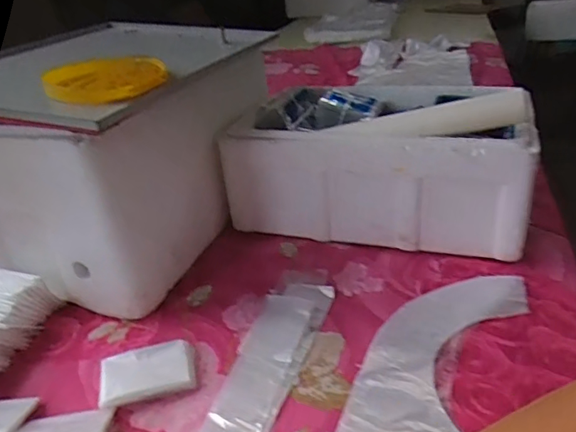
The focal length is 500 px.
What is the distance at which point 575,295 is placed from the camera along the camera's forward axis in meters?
0.560

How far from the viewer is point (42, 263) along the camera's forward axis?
0.584 metres

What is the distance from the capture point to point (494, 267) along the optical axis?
0.603 meters

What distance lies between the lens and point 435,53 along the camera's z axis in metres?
1.496

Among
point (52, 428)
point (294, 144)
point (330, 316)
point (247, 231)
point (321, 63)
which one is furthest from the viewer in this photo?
point (321, 63)

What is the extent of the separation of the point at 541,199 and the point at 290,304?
1.506ft

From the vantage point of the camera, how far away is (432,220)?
61.2 cm

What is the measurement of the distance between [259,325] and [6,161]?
1.027 feet

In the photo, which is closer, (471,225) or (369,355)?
(369,355)

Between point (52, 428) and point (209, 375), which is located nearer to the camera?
point (52, 428)

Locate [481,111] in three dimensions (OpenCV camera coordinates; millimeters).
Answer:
(231, -125, 590)

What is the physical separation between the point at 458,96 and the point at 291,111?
25.1 centimetres

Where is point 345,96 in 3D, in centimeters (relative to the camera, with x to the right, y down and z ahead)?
(8.5, -17.7, 73.7)

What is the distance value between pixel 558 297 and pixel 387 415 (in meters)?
0.263

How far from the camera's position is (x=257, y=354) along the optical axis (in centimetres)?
52.0

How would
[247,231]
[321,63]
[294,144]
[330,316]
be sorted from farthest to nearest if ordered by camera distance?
[321,63], [247,231], [294,144], [330,316]

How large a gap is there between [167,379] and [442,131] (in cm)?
41.3

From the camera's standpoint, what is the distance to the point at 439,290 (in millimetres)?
579

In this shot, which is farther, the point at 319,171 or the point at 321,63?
the point at 321,63

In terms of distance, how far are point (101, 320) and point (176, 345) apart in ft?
0.406

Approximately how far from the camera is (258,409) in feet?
1.518

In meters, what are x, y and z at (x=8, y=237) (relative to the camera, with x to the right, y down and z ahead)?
(-0.319, 0.025, 0.580)

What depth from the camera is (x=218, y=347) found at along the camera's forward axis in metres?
0.540
